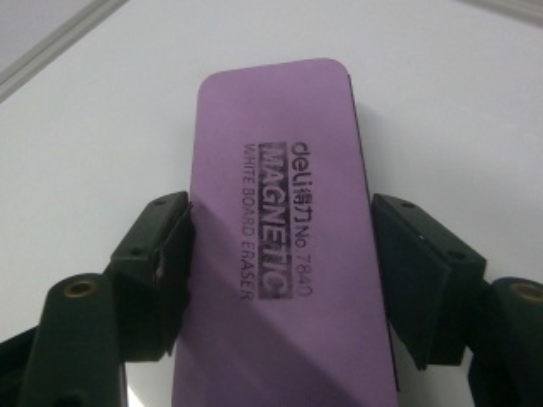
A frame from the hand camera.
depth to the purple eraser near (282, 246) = 85 millimetres
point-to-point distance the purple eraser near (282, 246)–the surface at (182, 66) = 122 millimetres
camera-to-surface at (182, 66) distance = 171 millimetres
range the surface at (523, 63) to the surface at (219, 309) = 148 millimetres
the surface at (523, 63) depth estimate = 148 millimetres
